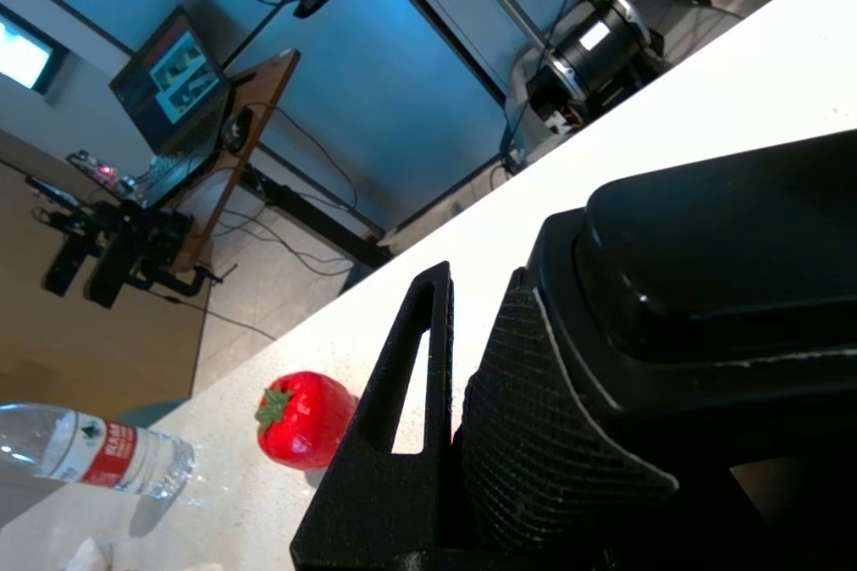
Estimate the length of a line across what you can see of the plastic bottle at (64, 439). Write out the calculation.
True size ≈ 6.4 cm
Edge pixels: (57, 479), (70, 410)
Size in the image = √((70 - 57)² + (479 - 410)²) = 70 px
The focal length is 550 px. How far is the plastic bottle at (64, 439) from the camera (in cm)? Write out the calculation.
Distance = focal length · true size / size in the image = 550 · 6.4 / 70 = 50.3 cm
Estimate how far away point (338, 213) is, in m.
1.90
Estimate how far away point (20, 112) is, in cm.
247.8
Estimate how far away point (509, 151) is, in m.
1.46
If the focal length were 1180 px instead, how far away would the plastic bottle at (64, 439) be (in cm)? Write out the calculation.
Distance = focal length · true size / size in the image = 1180 · 6.4 / 70 = 107.9 cm
